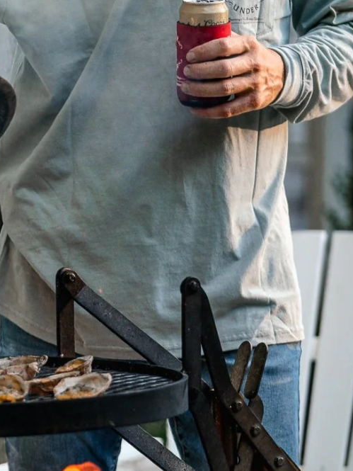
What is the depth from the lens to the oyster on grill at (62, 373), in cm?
366.2
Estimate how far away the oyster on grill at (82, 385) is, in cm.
357.4
